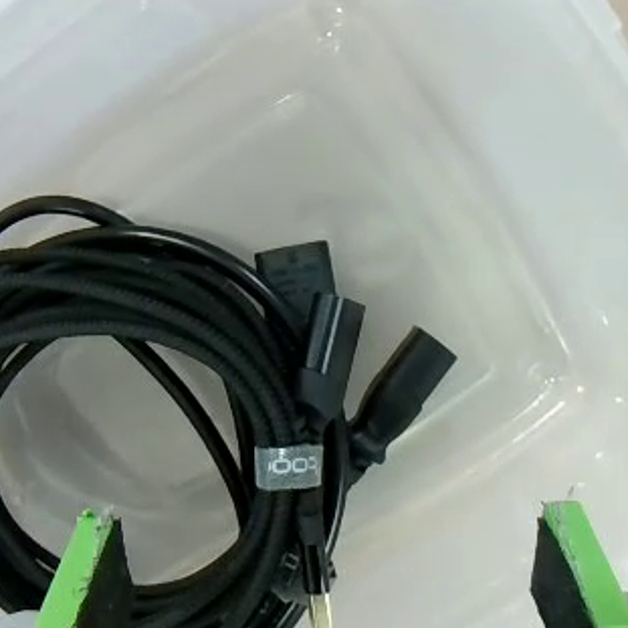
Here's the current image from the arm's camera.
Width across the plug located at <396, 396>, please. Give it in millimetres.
About 16 mm.
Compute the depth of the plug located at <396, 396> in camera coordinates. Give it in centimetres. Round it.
About 22 cm.
